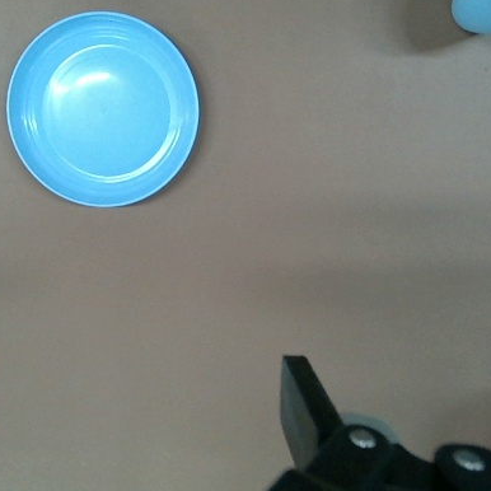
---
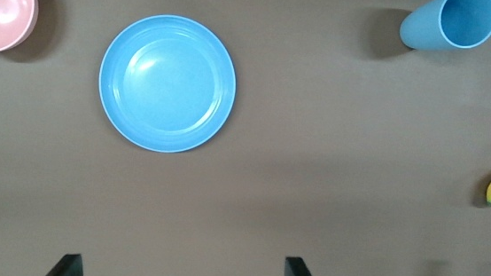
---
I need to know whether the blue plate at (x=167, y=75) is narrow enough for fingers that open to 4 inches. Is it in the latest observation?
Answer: nope
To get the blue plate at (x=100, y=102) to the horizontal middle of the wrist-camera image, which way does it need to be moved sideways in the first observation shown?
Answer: right
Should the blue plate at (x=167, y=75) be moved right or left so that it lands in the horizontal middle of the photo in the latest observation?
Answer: right
